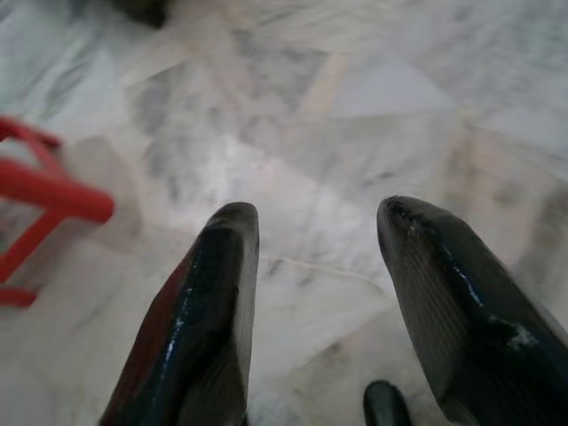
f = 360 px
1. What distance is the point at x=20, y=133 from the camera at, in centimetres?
about 88.0 cm
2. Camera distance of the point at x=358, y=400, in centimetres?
about 64.5 cm
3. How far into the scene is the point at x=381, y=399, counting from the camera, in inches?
about 24.5 in
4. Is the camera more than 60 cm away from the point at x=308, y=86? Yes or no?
yes
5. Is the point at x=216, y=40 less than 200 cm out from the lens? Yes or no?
yes
